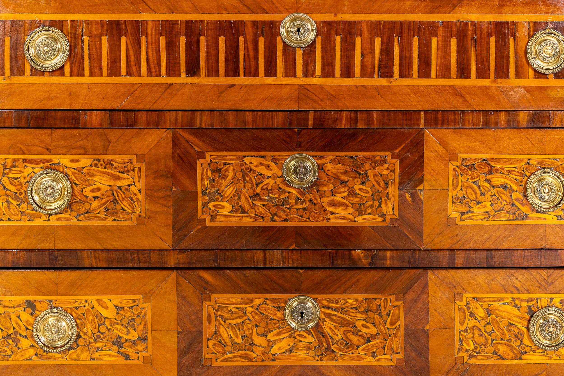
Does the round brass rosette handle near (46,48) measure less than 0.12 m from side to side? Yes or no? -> yes
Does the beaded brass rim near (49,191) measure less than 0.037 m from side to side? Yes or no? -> no
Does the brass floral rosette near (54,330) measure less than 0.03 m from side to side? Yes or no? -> no
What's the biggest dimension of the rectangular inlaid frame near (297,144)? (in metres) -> 0.347
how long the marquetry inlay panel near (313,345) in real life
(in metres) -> 0.284
